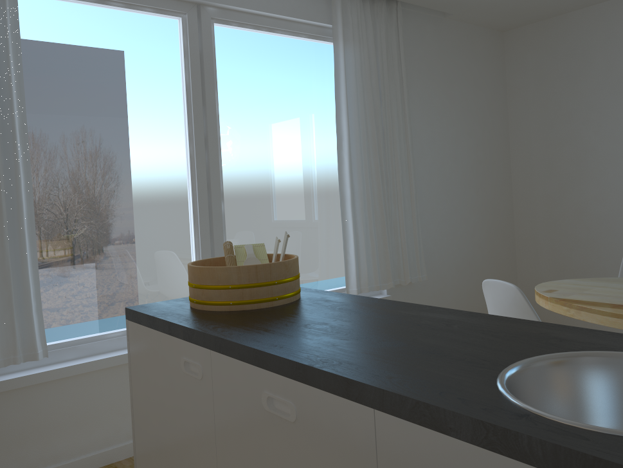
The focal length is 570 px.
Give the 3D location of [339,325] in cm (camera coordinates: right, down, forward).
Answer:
(7, 24, 149)

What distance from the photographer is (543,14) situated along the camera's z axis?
4631 mm

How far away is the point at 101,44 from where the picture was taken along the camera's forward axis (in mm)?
2978

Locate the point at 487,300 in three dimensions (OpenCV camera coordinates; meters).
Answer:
(0.77, 0.29, 2.49)

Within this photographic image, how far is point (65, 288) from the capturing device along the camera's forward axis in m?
2.91

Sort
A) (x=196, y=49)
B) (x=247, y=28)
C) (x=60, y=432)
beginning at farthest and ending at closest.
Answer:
(x=247, y=28) → (x=196, y=49) → (x=60, y=432)

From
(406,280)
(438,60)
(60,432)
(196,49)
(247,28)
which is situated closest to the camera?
(60,432)

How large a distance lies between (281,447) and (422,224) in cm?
334

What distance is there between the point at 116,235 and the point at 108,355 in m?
0.62

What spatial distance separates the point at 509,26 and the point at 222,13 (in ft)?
9.20

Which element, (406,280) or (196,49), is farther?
(406,280)

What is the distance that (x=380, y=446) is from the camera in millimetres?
1013

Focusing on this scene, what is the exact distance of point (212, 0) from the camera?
129 inches

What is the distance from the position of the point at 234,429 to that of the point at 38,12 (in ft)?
7.85

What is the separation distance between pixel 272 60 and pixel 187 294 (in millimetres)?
1586

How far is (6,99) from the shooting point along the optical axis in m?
2.59

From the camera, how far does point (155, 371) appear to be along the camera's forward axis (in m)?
1.79

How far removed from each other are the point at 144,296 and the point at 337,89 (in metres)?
1.85

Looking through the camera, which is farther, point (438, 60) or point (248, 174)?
point (438, 60)

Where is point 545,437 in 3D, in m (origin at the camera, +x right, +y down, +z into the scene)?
(0.31, 0.27, 0.77)

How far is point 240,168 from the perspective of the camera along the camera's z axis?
3.52m

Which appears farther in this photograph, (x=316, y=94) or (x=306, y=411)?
(x=316, y=94)

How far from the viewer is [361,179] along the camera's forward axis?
3887 millimetres
